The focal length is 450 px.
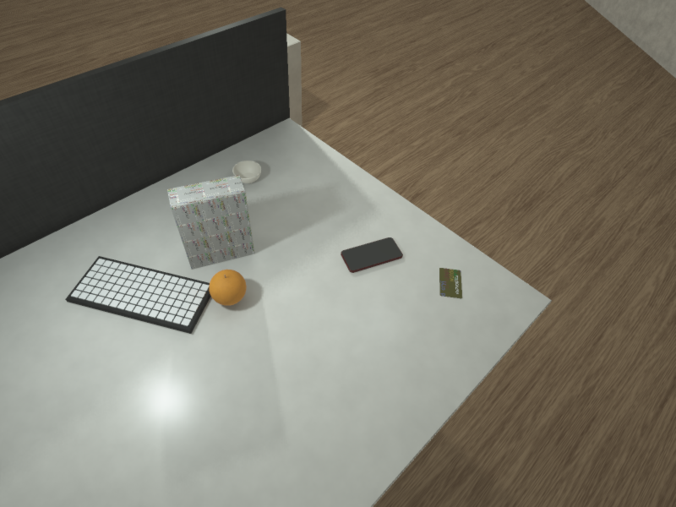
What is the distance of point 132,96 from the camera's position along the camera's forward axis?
3.539ft

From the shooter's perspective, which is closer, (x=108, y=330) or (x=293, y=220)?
(x=108, y=330)

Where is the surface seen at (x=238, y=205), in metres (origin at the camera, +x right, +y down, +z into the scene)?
(-0.218, -0.105, 0.980)

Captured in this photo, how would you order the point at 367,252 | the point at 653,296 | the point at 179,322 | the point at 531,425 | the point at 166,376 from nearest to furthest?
the point at 166,376, the point at 179,322, the point at 367,252, the point at 531,425, the point at 653,296

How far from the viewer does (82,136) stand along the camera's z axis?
3.445ft

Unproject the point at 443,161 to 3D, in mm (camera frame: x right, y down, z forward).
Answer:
(613, -534, 2597)

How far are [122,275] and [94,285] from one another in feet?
0.201

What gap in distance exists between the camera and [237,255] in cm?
110.3

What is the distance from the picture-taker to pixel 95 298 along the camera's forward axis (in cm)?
99.9

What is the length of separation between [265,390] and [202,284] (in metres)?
0.301

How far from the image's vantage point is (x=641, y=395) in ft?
5.729

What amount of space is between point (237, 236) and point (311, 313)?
9.89 inches

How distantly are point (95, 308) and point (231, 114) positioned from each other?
2.201ft

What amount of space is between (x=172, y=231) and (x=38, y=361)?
41.3 centimetres

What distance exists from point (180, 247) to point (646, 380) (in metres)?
1.843

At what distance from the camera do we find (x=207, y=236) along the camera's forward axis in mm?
1016

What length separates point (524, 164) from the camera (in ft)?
8.596

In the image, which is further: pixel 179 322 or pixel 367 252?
pixel 367 252

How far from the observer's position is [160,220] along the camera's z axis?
1178 millimetres

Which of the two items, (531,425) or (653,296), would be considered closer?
(531,425)

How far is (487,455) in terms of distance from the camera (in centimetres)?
157.5

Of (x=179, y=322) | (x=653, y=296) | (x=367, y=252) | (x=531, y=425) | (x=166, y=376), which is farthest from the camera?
(x=653, y=296)

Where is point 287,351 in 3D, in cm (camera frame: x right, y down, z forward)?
(-10.8, 21.0, 95.9)
